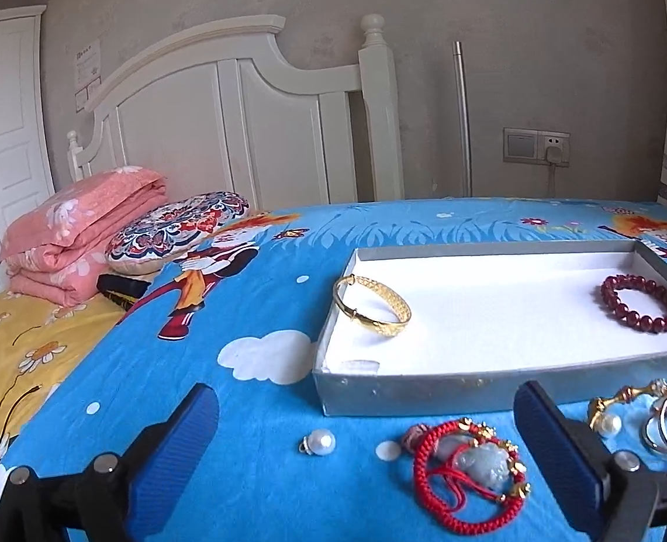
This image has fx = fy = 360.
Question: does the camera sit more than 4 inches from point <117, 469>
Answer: no

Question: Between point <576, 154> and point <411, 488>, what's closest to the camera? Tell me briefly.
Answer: Measured from the camera, the closer of point <576, 154> and point <411, 488> is point <411, 488>.

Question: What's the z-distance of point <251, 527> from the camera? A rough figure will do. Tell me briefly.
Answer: Measured from the camera, point <251, 527> is 5 inches away.

